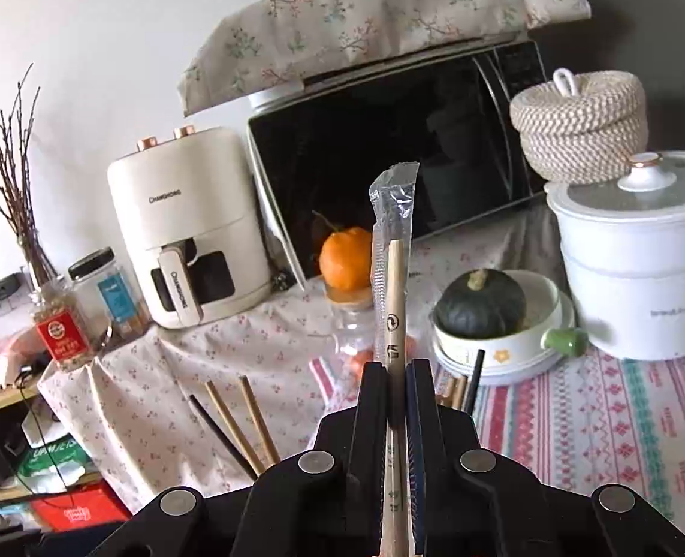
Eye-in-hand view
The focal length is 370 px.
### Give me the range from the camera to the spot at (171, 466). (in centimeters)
~67.6 cm.

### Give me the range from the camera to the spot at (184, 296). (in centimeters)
~60.7 cm.

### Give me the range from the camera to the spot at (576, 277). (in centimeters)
~43.3 cm.

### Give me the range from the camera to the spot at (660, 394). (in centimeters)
~34.7 cm.

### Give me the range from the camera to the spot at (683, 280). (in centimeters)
~32.2 cm.

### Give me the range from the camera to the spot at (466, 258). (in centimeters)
~70.0 cm.

